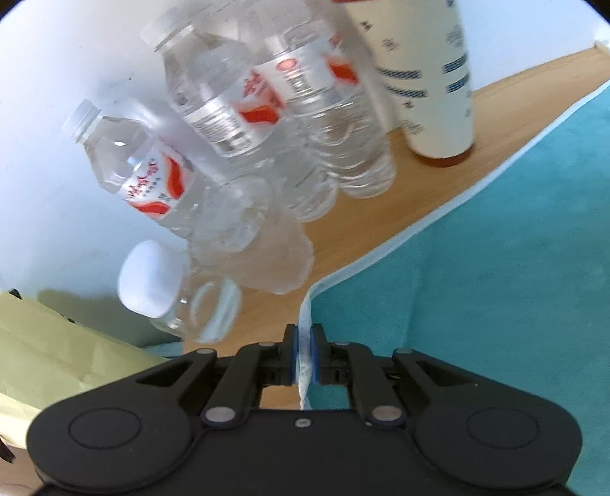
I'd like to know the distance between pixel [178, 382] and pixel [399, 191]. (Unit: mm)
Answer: Approx. 211 millimeters.
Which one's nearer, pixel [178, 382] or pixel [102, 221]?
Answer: Pixel [178, 382].
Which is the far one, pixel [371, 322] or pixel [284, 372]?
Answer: Pixel [371, 322].
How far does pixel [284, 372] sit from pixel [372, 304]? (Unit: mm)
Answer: Approx. 121 millimeters.
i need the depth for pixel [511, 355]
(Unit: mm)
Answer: Approx. 128 millimeters.
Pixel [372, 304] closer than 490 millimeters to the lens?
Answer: Yep.
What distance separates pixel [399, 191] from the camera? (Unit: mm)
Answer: Approx. 222 millimeters.
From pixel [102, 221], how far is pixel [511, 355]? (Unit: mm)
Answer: Approx. 425 millimeters.
